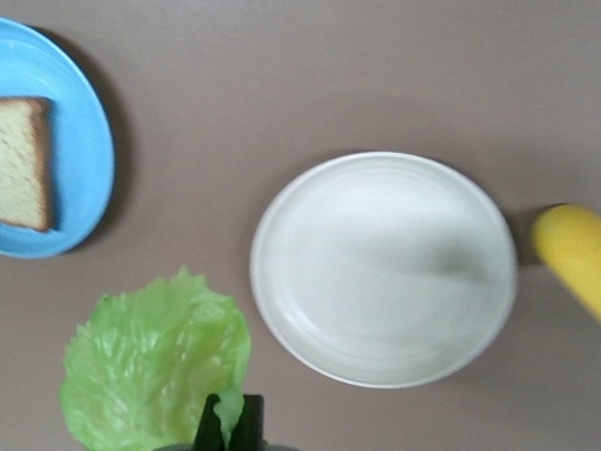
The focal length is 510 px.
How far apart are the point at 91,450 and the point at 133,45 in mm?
328

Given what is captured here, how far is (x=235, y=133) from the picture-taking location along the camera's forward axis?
1.339 feet

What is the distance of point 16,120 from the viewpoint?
0.400m

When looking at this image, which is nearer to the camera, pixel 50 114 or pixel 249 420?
pixel 249 420

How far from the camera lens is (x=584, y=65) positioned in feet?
1.182

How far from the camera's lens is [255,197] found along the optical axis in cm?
42.1

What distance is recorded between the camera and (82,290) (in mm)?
475

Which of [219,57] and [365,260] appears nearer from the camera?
[219,57]

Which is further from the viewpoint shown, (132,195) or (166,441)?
(132,195)

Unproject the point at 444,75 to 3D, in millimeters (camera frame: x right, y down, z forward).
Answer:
(103, -107, 374)

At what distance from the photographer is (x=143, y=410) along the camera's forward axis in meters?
0.150

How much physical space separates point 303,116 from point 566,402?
0.326 m

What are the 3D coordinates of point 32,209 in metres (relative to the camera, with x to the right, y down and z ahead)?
(-0.230, -0.014, 0.425)

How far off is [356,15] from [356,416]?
1.129 feet

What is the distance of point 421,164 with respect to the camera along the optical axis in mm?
372

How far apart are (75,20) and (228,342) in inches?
13.68

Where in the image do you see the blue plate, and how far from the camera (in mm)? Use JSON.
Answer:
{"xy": [83, 133], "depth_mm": 415}

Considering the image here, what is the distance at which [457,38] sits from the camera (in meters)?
0.366
